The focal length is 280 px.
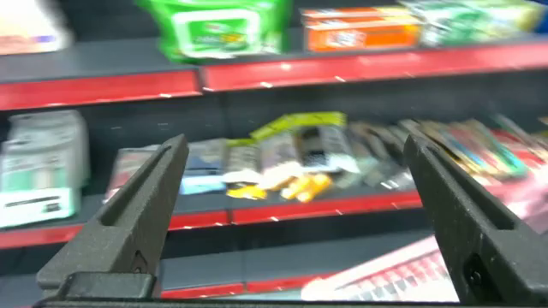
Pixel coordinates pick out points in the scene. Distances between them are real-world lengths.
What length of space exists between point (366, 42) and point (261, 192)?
0.458 m

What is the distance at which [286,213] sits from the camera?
732 millimetres

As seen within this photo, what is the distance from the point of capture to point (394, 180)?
0.735 metres

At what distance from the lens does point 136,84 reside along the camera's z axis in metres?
0.438

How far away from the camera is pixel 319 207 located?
72.7cm

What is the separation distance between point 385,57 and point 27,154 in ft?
3.149

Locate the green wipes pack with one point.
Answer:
[217,25]

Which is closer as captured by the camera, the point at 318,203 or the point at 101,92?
the point at 101,92

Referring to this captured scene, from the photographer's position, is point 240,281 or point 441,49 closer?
point 441,49

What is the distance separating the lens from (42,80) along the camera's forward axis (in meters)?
0.428

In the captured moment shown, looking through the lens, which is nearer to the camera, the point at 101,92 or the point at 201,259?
the point at 101,92

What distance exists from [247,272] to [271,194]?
0.389m

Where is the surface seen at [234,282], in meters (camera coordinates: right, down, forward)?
(-0.142, 0.448, 0.954)

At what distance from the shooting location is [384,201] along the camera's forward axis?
0.733m

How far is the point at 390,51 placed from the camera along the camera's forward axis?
441mm

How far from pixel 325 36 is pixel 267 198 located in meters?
0.447

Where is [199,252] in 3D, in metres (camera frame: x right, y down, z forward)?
(-0.280, 0.369, 1.026)

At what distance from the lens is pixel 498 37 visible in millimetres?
472
